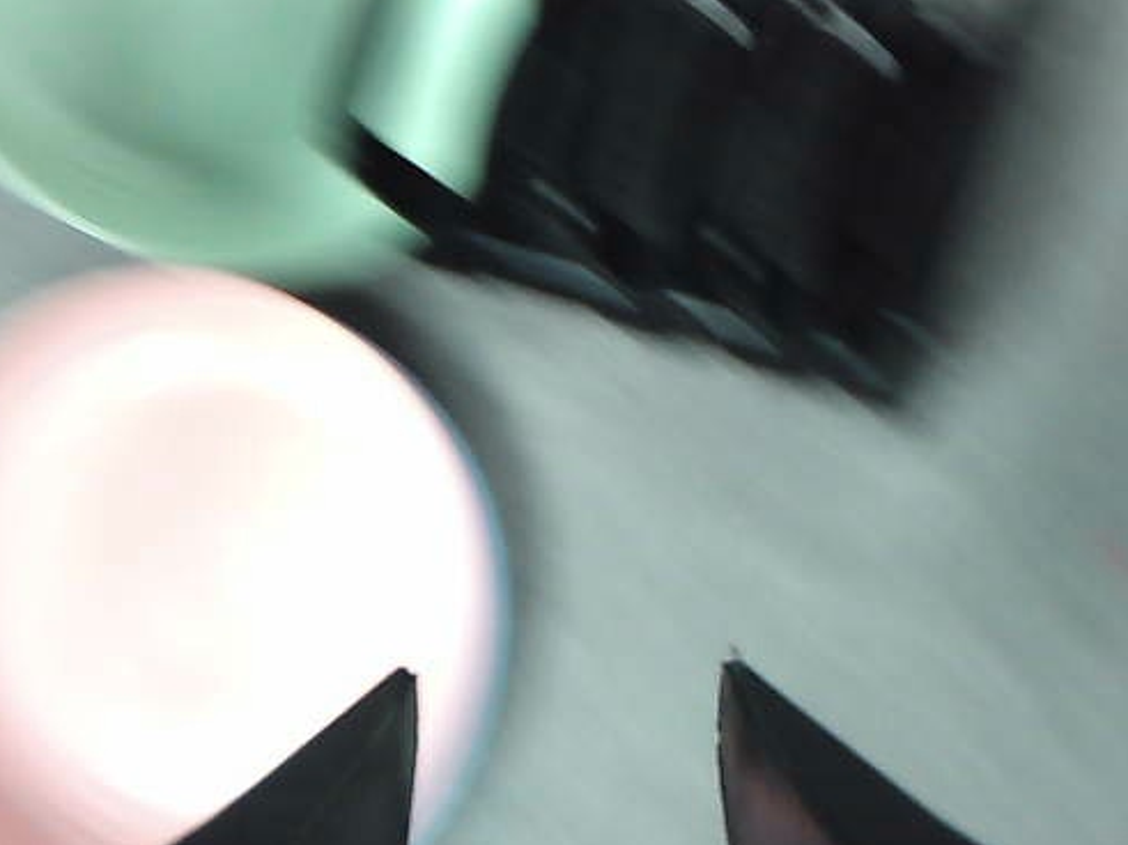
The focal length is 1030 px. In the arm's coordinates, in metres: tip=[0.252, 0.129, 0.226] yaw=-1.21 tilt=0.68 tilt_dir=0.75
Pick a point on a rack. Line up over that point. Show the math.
Rack: pixel (729, 157)
Going straight down, the gripper lands at: (757, 715)
Error right in the picture ≈ 0.001 m
Error up in the picture ≈ 0.164 m
Picture right, in the arm's axes = (cos(yaw), sin(yaw)) = (cos(-1.21), sin(-1.21)) = (0.353, -0.936)
Picture up, in the arm's axes = (-sin(yaw), cos(yaw)) = (0.936, 0.353)
Move = error right × picture right + error up × picture up = 0.001 × (0.353, -0.936) + 0.164 × (0.936, 0.353) = (0.154, 0.057) m
Goal = tip + move = (0.252, 0.129) + (0.154, 0.057) = (0.406, 0.186) m
Length of the move = √(0.154² + 0.057²) = 0.164 m
Lined up already (within 0.02 m)? 0.164 ≥ 0.02, so no
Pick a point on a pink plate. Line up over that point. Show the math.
Pink plate: pixel (178, 593)
Going straight down, the gripper lands at: (757, 715)
Error right in the picture ≈ -0.193 m
Error up in the picture ≈ 0.039 m
Picture right, in the arm's axes = (cos(yaw), sin(yaw)) = (cos(-1.21), sin(-1.21)) = (0.353, -0.936)
Picture up, in the arm's axes = (-sin(yaw), cos(yaw)) = (0.936, 0.353)
Move = error right × picture right + error up × picture up = -0.193 × (0.353, -0.936) + 0.039 × (0.936, 0.353) = (-0.032, 0.194) m
Goal = tip + move = (0.252, 0.129) + (-0.032, 0.194) = (0.220, 0.323) m
Length of the move = √((-0.032)² + 0.194²) = 0.197 m
Lined up already (within 0.02 m)? 0.197 ≥ 0.02, so no
